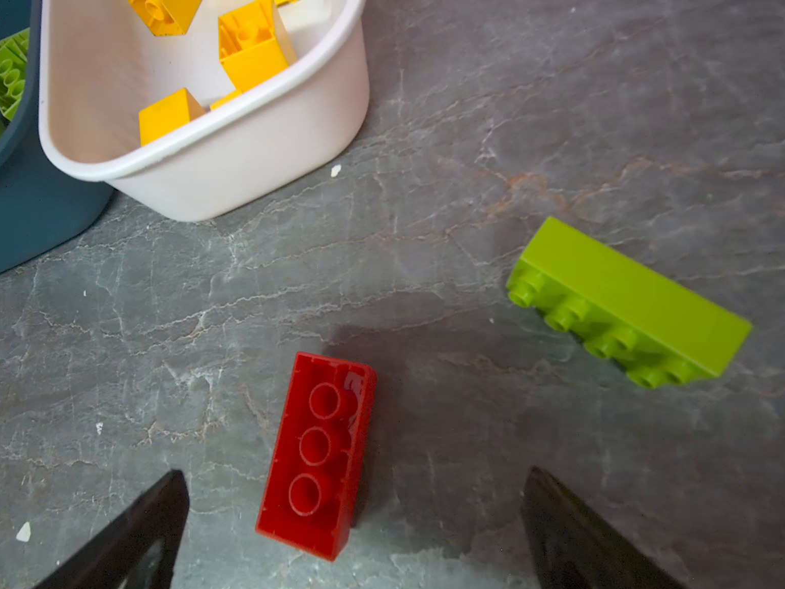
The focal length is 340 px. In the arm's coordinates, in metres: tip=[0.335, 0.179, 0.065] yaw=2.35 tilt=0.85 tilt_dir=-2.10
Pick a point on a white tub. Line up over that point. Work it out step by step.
White tub: at (280, 130)
Where the gripper would land: (383, 470)
Gap right in the picture: about -0.032 m
Gap up in the picture: about 0.131 m
Picture right, in the arm's axes = (cos(yaw), sin(yaw)) = (cos(2.35), sin(2.35)) = (-0.703, 0.711)
Picture up, in the arm's axes = (-sin(yaw), cos(yaw)) = (-0.711, -0.703)
Move = gap right * picture right + gap up * picture up = -0.032 * (-0.703, 0.711) + 0.131 * (-0.711, -0.703) = (-0.071, -0.115) m
Goal = tip + move = (0.335, 0.179) + (-0.071, -0.115) = (0.264, 0.064) m
Distance to move = sqrt((-0.071)^2 + (-0.115)^2) = 0.135 m
Lined up already (within 0.02 m)? 0.135 >= 0.02, so no
